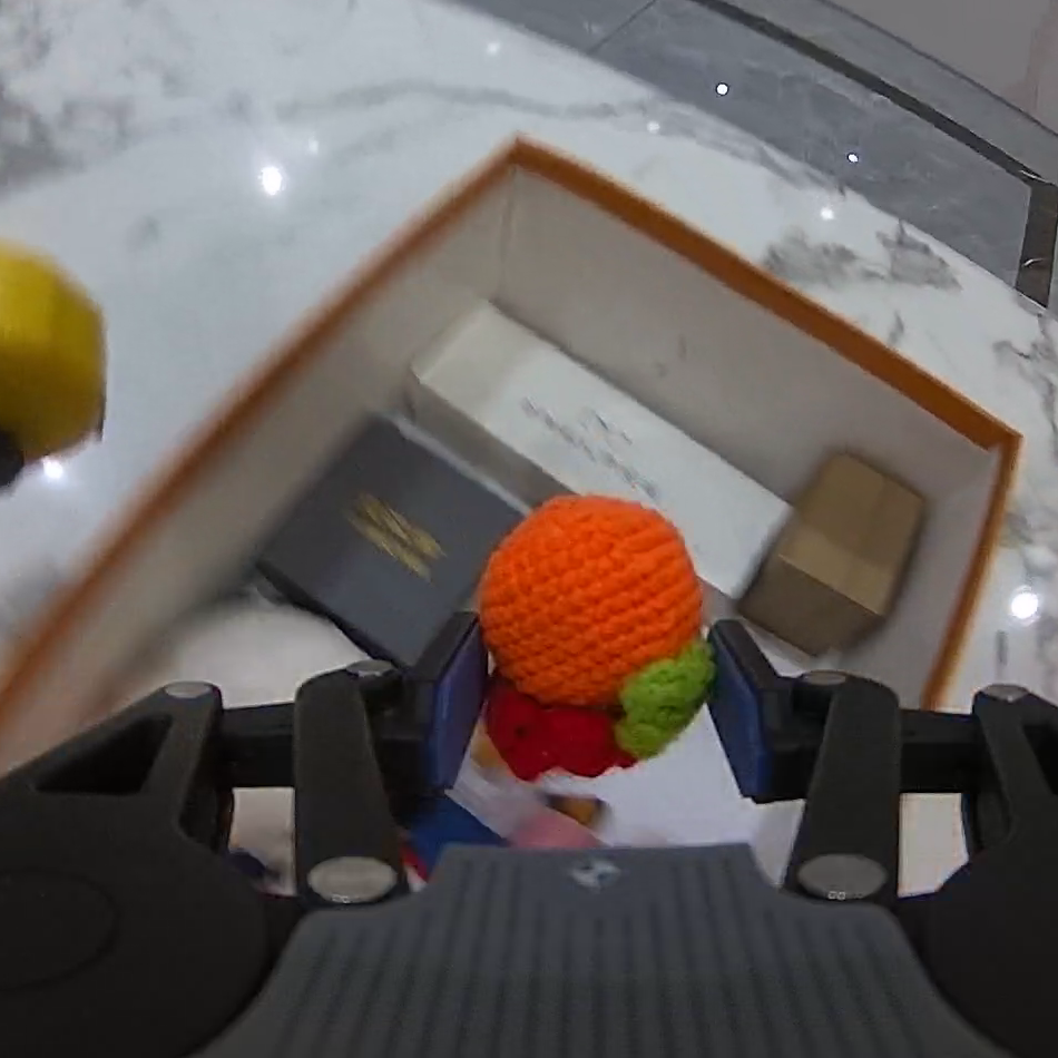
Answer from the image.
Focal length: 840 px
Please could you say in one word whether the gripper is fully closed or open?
Open
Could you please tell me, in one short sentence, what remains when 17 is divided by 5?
The remainder is 2 when 17 is divided by 5.
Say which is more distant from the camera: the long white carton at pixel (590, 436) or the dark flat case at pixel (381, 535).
long white carton
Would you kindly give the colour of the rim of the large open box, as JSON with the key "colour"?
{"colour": "orange"}
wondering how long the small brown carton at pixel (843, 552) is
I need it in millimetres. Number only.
76
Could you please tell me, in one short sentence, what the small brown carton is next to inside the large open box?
The small brown carton is next to one end of the long white carton.
